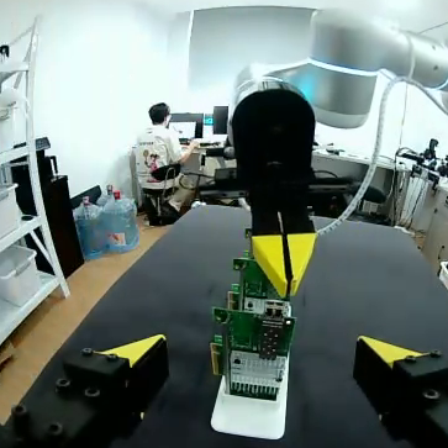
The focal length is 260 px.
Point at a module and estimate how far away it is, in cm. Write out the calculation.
Location: (249, 351)
Edge pixels: (213, 318), (292, 333)
Span in pixels = √((292 - 213)² + (333 - 318)²) = 80 px
Real span ≈ 6.3 cm
Distance = focal length × real span / span in pixels = 260 × 6.3 / 80 = 20.5 cm
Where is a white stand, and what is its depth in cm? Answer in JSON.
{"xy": [249, 417], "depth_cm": 24.3}
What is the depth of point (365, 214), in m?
2.228
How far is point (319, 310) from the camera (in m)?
0.419
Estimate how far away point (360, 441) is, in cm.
21.3
